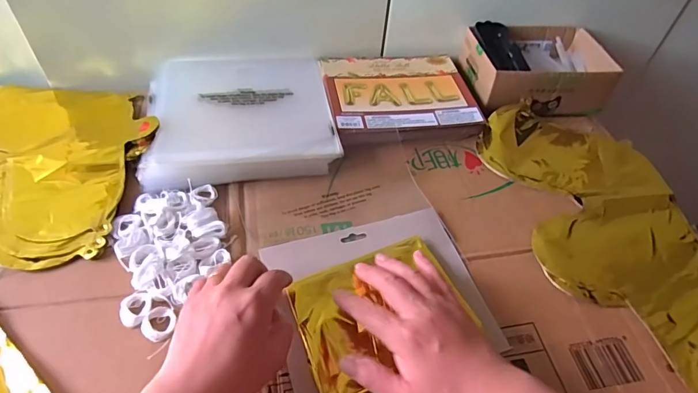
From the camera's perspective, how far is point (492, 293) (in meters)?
0.433

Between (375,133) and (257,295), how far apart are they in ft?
0.902

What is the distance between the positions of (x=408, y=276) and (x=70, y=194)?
366mm

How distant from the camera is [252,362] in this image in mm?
319

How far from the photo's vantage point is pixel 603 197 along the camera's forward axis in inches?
20.54

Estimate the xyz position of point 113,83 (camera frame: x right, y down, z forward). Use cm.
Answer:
(-32.6, -15.6, 61.9)

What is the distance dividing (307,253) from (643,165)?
442mm

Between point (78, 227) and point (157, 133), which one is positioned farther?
point (157, 133)

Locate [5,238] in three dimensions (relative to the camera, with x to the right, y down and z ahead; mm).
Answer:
(-336, 41, 436)

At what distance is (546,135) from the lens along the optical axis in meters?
0.609

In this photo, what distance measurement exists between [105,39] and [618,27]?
2.636ft

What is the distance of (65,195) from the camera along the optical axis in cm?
47.4

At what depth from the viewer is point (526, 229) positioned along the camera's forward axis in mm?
490

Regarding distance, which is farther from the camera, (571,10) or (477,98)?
(571,10)

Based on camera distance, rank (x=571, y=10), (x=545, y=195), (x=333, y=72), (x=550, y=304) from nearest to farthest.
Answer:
(x=550, y=304)
(x=545, y=195)
(x=333, y=72)
(x=571, y=10)

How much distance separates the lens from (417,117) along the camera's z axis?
1.884 ft

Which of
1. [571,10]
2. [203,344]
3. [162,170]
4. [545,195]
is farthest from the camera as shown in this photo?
[571,10]

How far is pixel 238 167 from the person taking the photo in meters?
0.505

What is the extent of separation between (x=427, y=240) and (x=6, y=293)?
1.308ft

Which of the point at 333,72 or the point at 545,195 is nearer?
the point at 545,195

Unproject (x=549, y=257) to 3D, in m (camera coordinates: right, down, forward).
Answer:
(0.210, 0.064, 0.467)

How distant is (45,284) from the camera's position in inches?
16.27

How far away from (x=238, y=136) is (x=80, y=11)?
265 millimetres
